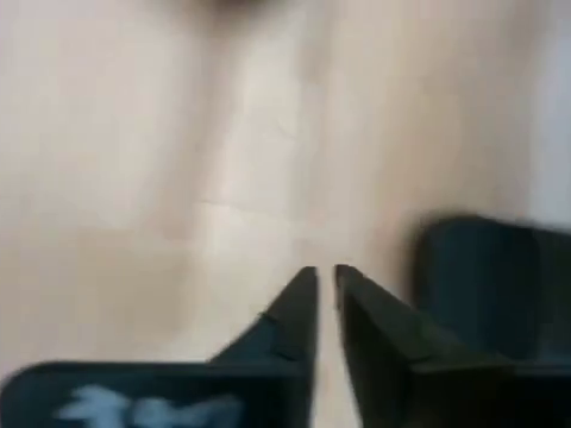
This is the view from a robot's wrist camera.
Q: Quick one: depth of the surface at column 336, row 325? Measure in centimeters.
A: approximately 20.7 cm
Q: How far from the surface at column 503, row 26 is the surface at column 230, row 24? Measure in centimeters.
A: approximately 21.8 cm
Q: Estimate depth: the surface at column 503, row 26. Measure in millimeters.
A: approximately 283 mm
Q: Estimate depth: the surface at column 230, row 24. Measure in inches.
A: approximately 7.4 in
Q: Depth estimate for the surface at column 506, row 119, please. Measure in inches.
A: approximately 11.0 in
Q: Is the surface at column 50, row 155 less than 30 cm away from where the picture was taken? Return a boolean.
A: true
